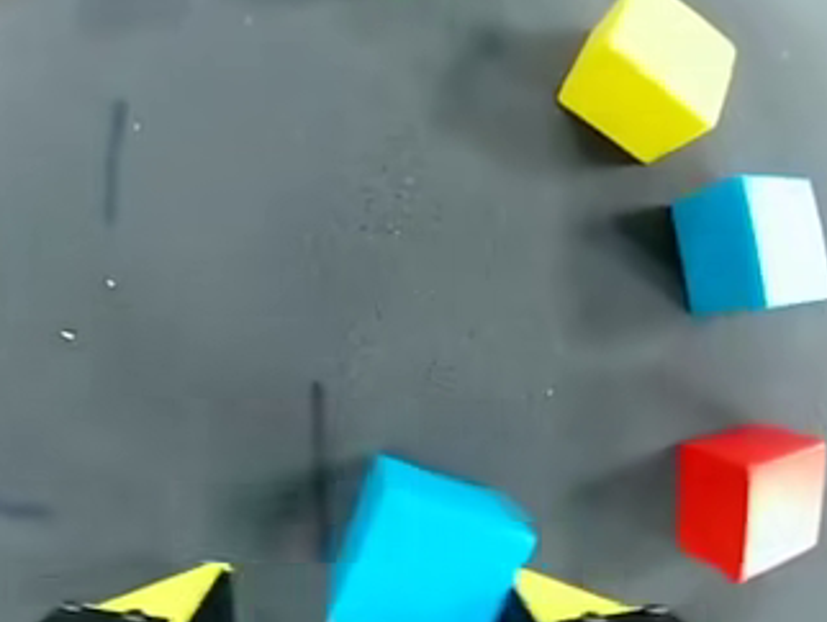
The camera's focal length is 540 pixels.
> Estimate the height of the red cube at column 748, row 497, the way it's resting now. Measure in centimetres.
3.0 centimetres
